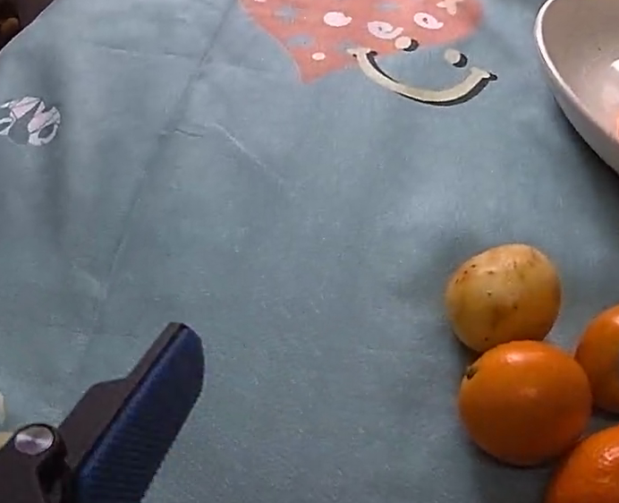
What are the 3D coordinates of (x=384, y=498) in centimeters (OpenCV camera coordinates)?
(1.9, 7.4, 15.1)

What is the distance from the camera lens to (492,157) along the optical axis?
238mm

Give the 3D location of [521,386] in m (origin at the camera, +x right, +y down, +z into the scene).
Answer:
(0.056, 0.038, 0.139)

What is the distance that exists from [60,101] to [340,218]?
0.164 m

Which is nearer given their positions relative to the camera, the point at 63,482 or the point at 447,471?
the point at 63,482

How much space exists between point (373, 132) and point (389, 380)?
0.122m

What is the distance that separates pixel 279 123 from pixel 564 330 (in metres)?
0.155

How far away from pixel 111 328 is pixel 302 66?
6.61 inches

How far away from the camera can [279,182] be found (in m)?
0.229

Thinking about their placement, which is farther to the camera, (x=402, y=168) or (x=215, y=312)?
(x=402, y=168)

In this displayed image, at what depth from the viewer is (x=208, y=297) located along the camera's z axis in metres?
0.198

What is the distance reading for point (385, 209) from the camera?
22.0 cm

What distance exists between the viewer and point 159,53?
0.285 meters

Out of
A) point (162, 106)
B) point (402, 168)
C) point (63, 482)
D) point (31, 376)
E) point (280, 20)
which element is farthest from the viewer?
point (280, 20)

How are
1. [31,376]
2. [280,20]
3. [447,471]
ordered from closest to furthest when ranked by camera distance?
[447,471]
[31,376]
[280,20]

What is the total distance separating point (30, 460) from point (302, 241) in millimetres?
148

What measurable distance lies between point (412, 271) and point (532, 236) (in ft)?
0.174

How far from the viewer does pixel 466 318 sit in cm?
16.5

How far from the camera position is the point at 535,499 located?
146 millimetres

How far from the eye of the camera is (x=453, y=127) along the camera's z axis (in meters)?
0.252

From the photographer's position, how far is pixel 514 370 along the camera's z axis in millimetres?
142

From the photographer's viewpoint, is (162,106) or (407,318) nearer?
(407,318)

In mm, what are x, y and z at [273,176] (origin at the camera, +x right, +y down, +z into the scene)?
(-16, -31, 232)
